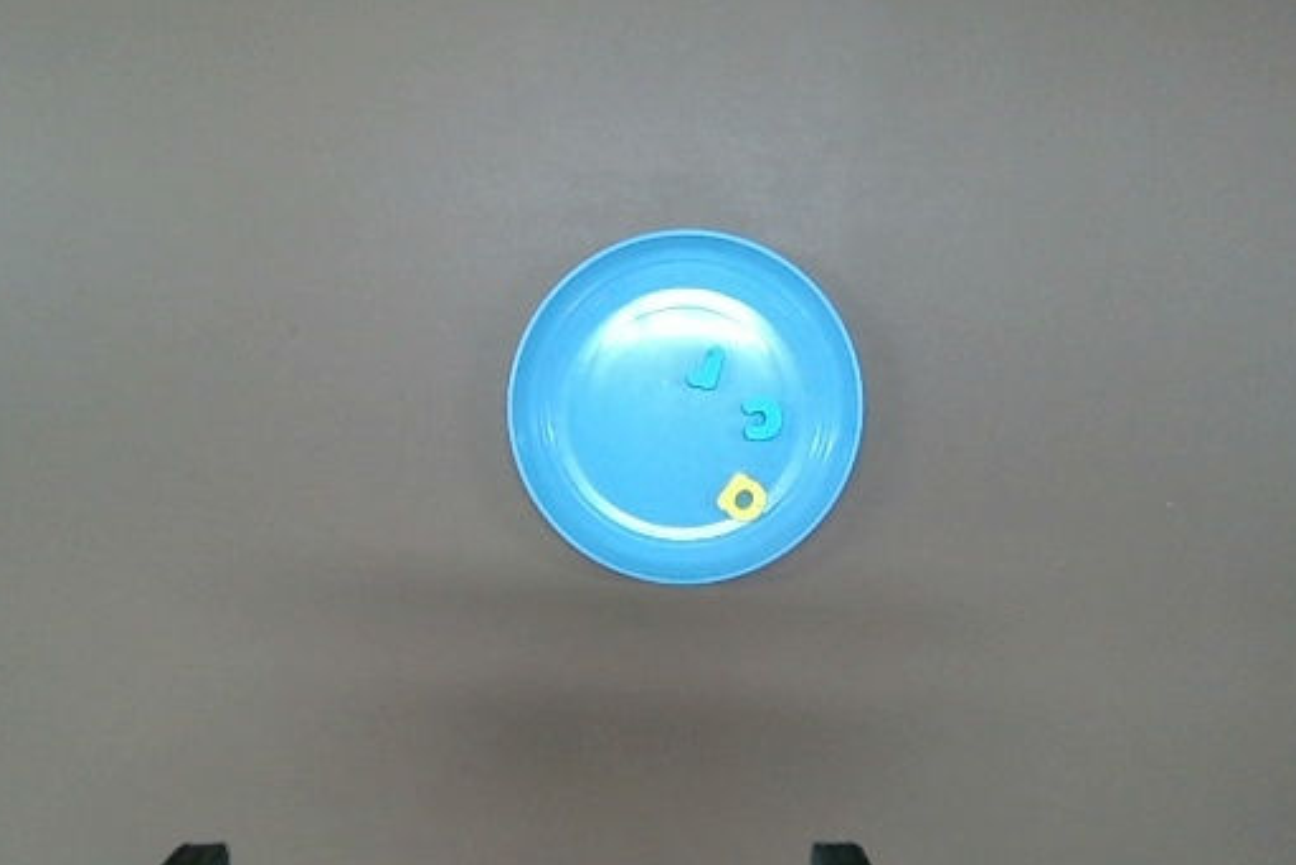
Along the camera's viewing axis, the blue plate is 566 mm out.
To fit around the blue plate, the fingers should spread 196 mm.
